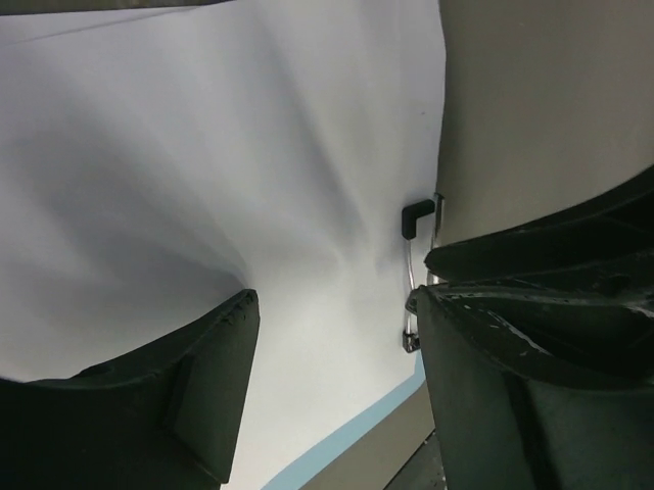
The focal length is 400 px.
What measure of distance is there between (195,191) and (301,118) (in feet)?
0.137

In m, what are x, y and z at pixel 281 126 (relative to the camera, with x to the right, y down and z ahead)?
(-0.016, -0.038, 0.127)

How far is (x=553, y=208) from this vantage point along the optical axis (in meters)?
0.299

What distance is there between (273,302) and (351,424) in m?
0.123

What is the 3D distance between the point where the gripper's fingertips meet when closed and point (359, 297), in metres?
0.044

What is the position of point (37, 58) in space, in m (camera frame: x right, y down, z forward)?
(-0.063, -0.040, 0.085)

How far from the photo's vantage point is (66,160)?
0.095 metres

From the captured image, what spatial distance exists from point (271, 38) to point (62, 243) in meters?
0.080

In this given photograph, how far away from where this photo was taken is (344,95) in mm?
138

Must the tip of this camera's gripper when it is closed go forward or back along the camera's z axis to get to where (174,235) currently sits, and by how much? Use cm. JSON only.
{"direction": "back", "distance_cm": 2.9}

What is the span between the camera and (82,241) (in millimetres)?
104

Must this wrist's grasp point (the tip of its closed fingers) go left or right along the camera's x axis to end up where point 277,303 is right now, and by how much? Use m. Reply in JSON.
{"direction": "left", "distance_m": 0.023}

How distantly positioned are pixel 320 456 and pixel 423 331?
0.142 meters

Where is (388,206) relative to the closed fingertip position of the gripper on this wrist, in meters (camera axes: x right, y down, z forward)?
(0.024, -0.036, 0.028)

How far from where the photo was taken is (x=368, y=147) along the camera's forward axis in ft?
0.509

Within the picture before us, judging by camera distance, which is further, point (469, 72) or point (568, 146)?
point (568, 146)

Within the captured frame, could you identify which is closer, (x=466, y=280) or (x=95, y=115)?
(x=95, y=115)

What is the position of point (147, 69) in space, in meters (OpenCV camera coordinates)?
(-0.046, -0.044, 0.098)

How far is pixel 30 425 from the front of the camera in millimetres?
44

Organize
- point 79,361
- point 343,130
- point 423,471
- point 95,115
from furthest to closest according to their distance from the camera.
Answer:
point 423,471 > point 343,130 > point 79,361 > point 95,115

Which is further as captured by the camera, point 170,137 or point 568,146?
point 568,146

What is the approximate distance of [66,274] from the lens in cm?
10.5

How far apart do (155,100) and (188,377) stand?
0.069 m

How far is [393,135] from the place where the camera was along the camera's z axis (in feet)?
0.527

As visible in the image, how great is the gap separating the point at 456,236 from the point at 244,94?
0.499 ft

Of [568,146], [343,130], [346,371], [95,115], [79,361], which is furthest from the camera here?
[568,146]

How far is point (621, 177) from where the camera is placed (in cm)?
37.2
